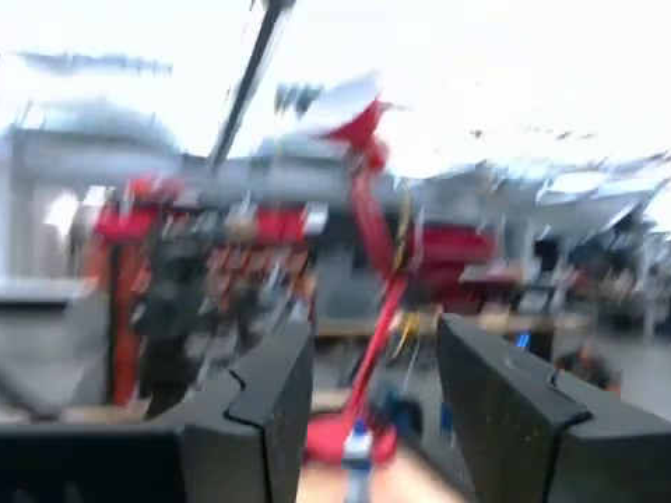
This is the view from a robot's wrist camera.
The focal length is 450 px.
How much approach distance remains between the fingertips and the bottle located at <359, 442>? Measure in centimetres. approximately 30.7 cm
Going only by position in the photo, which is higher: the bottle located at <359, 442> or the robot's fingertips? the robot's fingertips
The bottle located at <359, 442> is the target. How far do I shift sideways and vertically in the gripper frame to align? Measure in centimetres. 2.0 cm to the right, then 32.4 cm down
